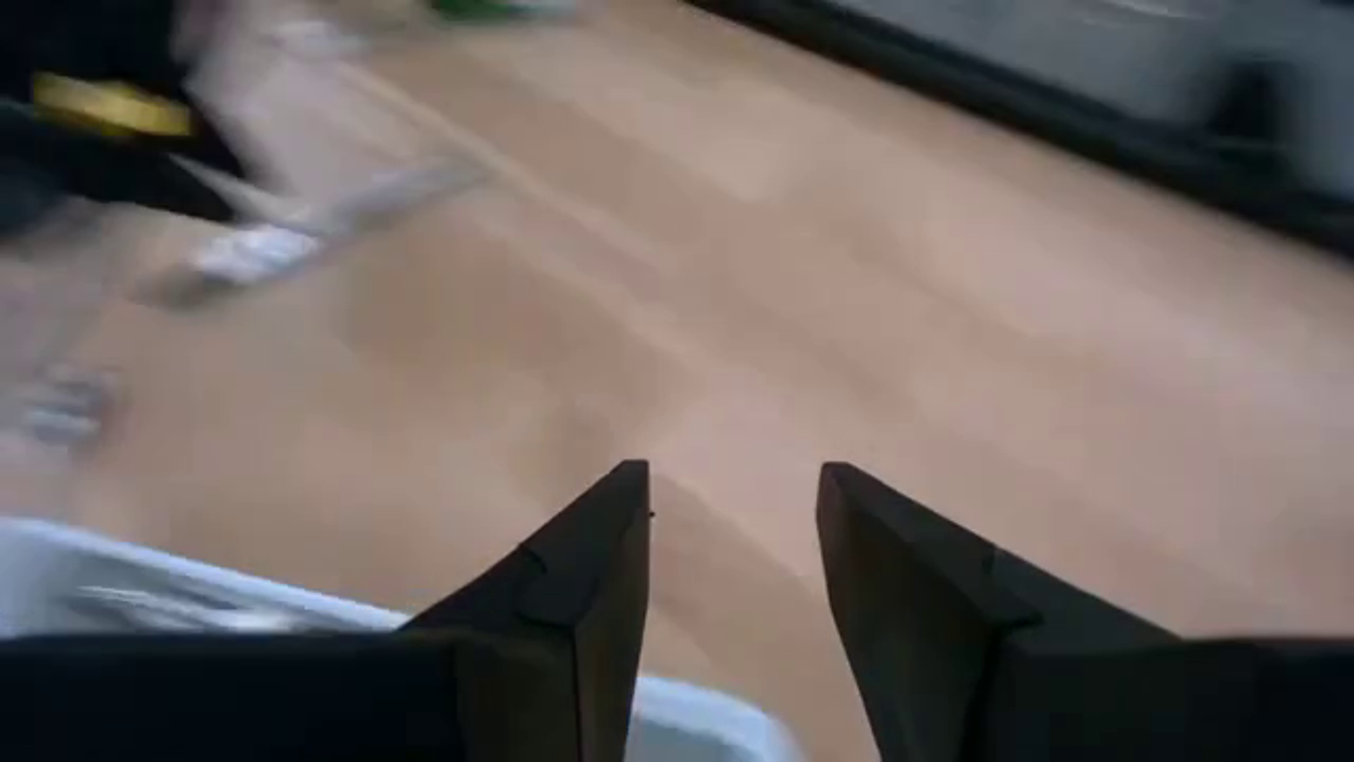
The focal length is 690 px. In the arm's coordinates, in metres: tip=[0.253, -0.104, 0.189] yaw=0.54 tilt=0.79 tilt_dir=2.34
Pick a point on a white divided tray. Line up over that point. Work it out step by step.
White divided tray: pixel (87, 583)
Spot straight below the gripper: (810, 609)
Error right in the image ≈ -0.349 m
Error up in the image ≈ 0.015 m
Image right, in the arm's axes = (cos(yaw), sin(yaw)) = (cos(0.54), sin(0.54)) = (0.858, 0.514)
Image up, in the arm's axes = (-sin(yaw), cos(yaw)) = (-0.514, 0.858)
Move = error right × image right + error up × image up = -0.349 × (0.858, 0.514) + 0.015 × (-0.514, 0.858) = (-0.307, -0.167) m
New position = tip + move = (0.253, -0.104) + (-0.307, -0.167) = (-0.054, -0.271) m
Distance to move = √((-0.307)² + (-0.167)²) = 0.349 m
Already lined up (within 0.02 m)? 0.349 ≥ 0.02, so no
